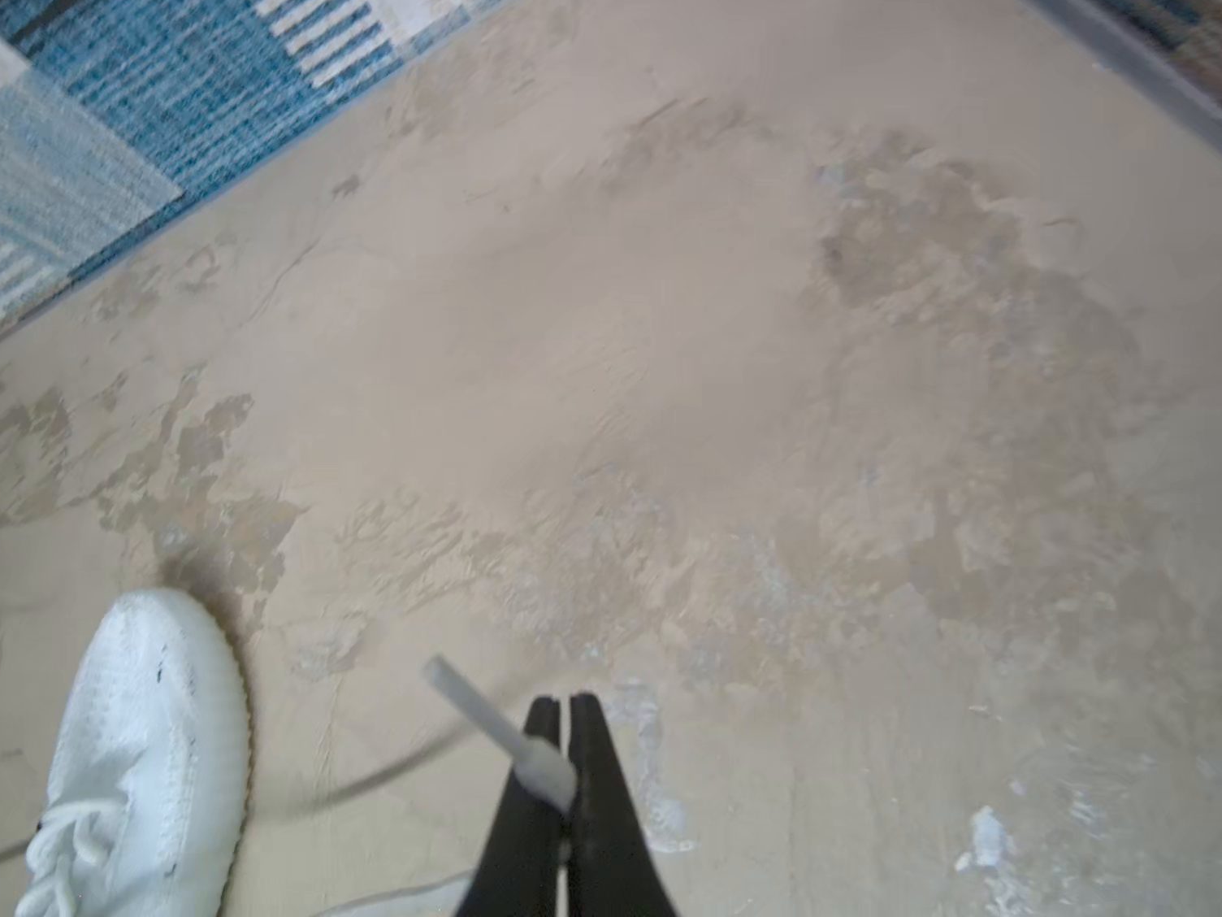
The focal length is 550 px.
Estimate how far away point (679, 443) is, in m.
0.256
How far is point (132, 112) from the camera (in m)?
0.405
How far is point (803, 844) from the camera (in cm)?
19.7
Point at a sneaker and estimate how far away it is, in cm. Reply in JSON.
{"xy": [130, 850], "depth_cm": 23.8}
